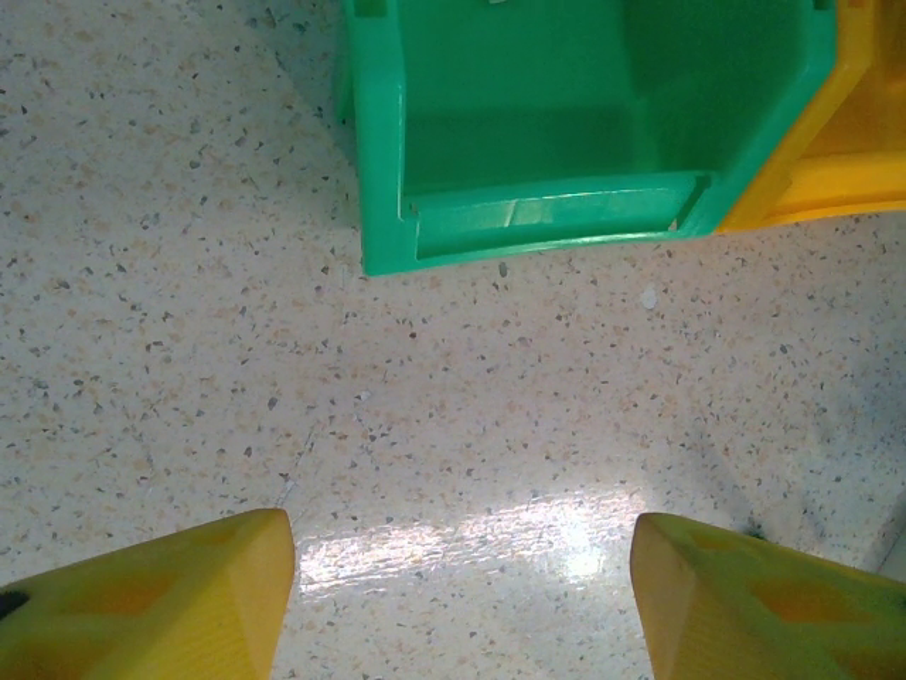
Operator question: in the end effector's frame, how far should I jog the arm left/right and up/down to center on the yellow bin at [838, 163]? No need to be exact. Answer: You'd move 12 centimeters right and 4 centimeters up.
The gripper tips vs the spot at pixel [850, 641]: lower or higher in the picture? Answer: The gripper tips are higher in the picture.
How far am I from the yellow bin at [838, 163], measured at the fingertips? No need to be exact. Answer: Estimated at 17 centimeters.
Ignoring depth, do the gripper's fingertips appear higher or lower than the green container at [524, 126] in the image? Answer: In the image, the gripper's fingertips appear lower than the green container at [524, 126].
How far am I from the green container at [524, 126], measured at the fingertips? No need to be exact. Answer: Estimated at 15 centimeters.
